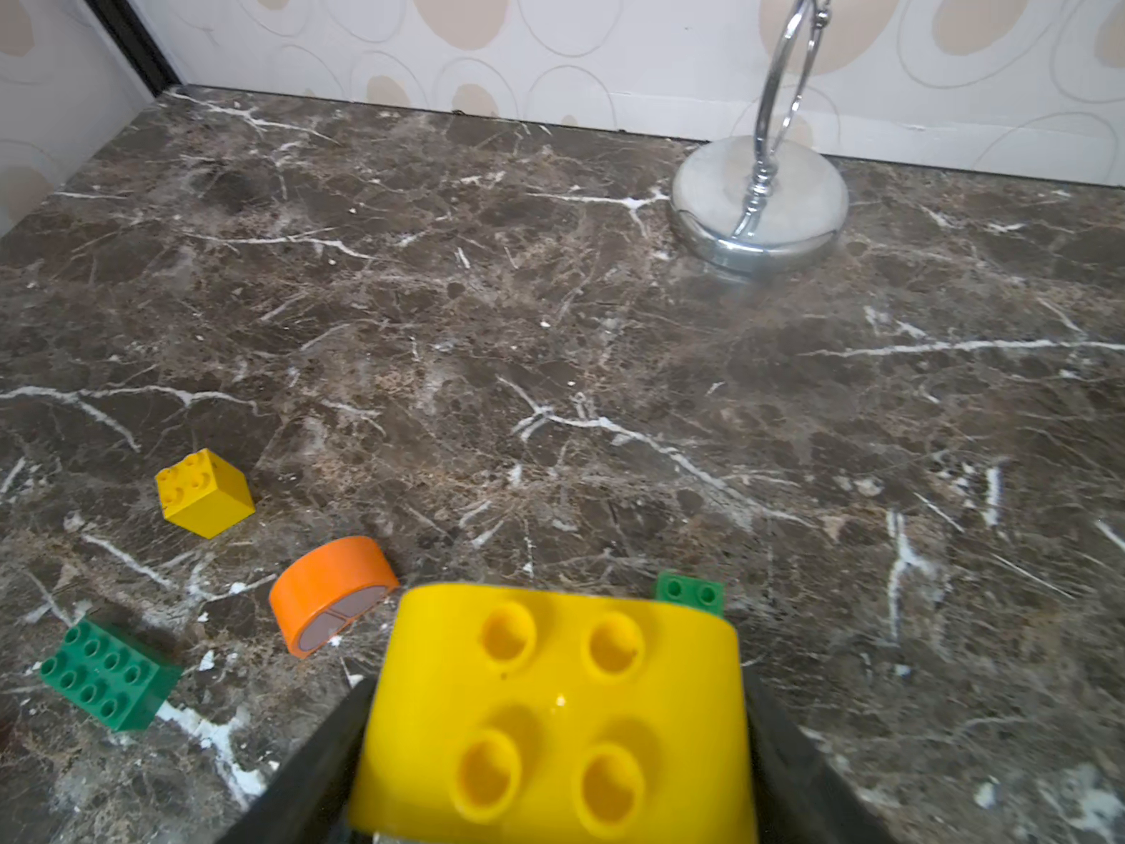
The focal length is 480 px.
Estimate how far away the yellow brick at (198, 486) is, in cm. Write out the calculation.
Actual size ≈ 4.7 cm
Opposite edges: (184, 459), (222, 530)
Size in the image = √((222 - 184)² + (530 - 459)²) = 81 px
Distance = focal length · actual size / size in the image = 480 · 4.7 / 81 = 27.9 cm
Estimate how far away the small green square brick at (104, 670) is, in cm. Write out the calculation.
Actual size ≈ 6.6 cm
Opposite edges: (62, 643), (158, 706)
Size in the image = √((158 - 62)² + (706 - 643)²) = 115 px
Distance = focal length · actual size / size in the image = 480 · 6.6 / 115 = 27.5 cm
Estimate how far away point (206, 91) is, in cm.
58.5
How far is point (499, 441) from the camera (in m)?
0.333
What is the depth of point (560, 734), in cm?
6.8
